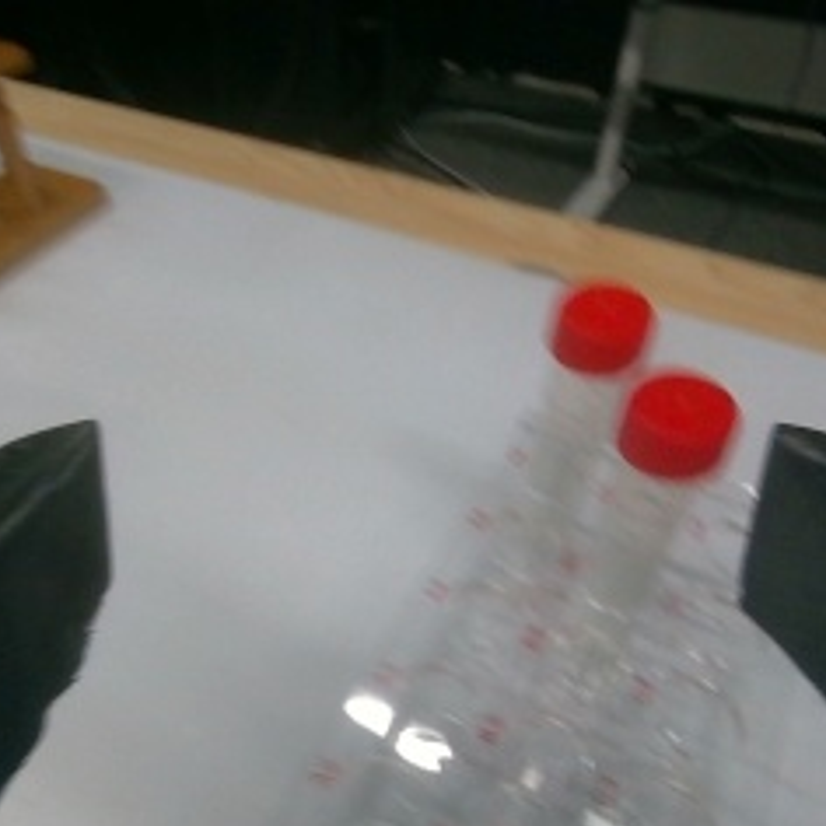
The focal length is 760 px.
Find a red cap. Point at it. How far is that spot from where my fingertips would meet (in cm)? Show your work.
Where the fingertips would meet: at (409, 464), depth ~ 11.2 cm
Red cap: at (680, 411), depth ~ 13.9 cm
Forward = object depth - fingertip depth = 13.9 - 11.2 = 2.7 cm
Right of the fingertips ~ 5.2 cm
Down from the fingertips ~ -0.8 cm
Straight-line distance = sqrt(forward**2 + right**2 + down**2) = sqrt(2.7**2 + 5.2**2 + (-0.8)**2) = 5.9 cm
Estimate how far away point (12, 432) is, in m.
0.314
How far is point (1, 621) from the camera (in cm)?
6.4
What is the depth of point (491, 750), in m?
0.212
